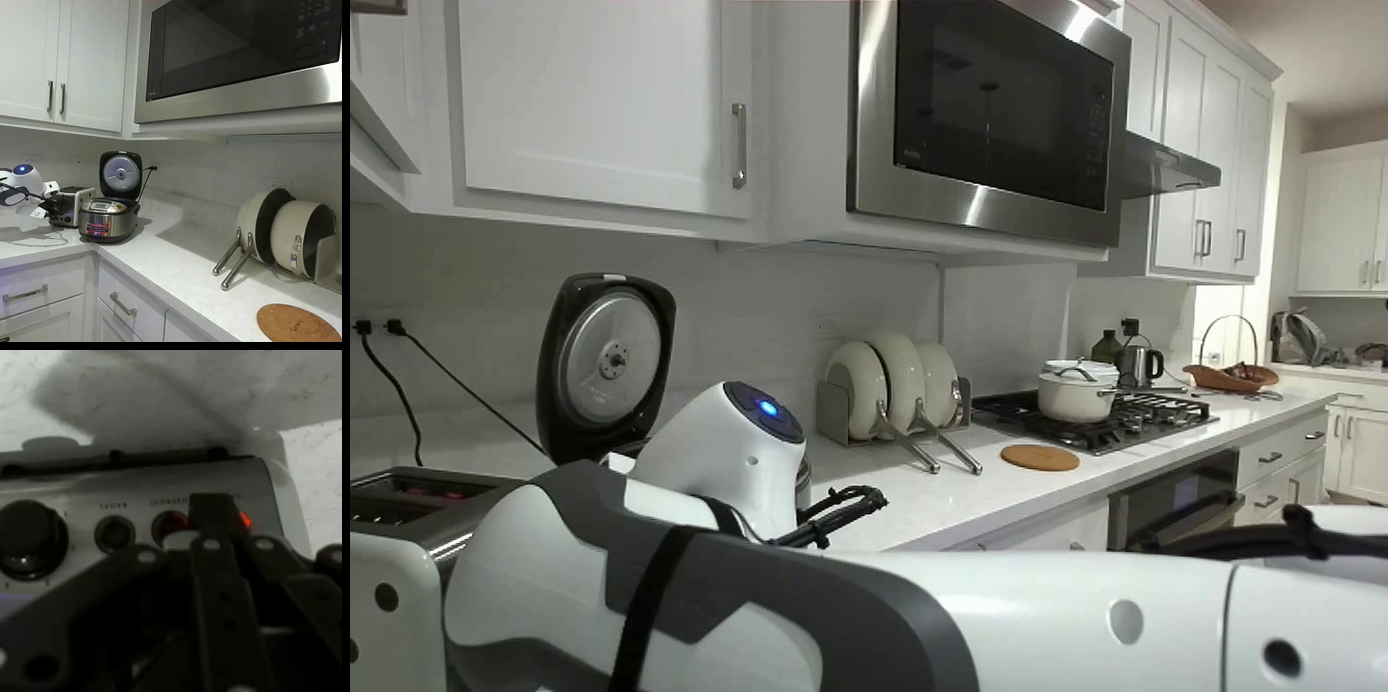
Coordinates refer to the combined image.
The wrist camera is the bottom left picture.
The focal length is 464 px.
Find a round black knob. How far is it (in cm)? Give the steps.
Position in the image: (26, 539)
Edge pixels: (12, 502), (44, 575)
Size in the image = sqrt((44 - 12)**2 + (575 - 502)**2) = 80 px
Physical size ~ 3.1 cm
Depth = focal length * physical size / size in the image = 464 * 3.1 / 80 = 18.0 cm
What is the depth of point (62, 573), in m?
0.182
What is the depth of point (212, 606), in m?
0.094
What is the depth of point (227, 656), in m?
0.078
